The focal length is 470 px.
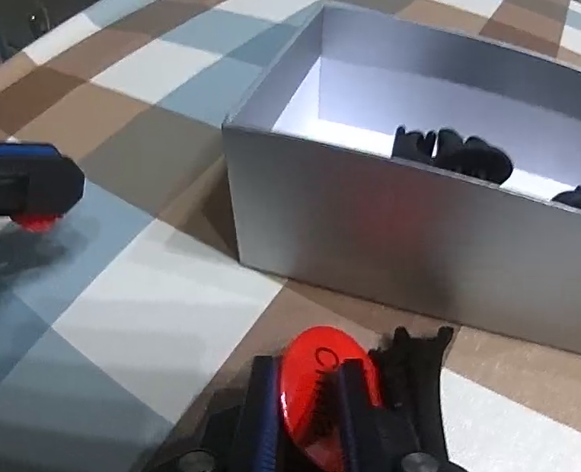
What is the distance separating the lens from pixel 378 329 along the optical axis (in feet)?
0.520

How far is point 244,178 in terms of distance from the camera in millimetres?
141

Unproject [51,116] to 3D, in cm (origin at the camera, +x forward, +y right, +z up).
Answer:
(24.7, -14.2, 7.1)

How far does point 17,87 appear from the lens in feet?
0.905

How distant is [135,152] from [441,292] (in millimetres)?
158

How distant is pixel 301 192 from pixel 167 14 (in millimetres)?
279

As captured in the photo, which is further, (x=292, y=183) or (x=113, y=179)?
(x=113, y=179)

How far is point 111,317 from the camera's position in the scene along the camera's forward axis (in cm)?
16.2

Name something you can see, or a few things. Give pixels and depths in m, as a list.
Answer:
- open grey box (487, 247): 0.127 m
- round red badge (320, 407): 0.118 m
- black hair clip (411, 369): 0.138 m

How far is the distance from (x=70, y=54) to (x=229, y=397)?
28.2 centimetres

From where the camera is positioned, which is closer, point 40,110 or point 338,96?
point 338,96

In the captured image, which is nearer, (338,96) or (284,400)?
(284,400)

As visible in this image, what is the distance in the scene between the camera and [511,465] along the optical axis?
0.407 ft

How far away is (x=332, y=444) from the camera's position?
0.371 ft

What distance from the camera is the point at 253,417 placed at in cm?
9.1

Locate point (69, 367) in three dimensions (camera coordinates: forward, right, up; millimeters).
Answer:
(148, -78, -46)

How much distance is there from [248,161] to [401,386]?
8.2 centimetres

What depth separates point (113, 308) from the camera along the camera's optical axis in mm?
164
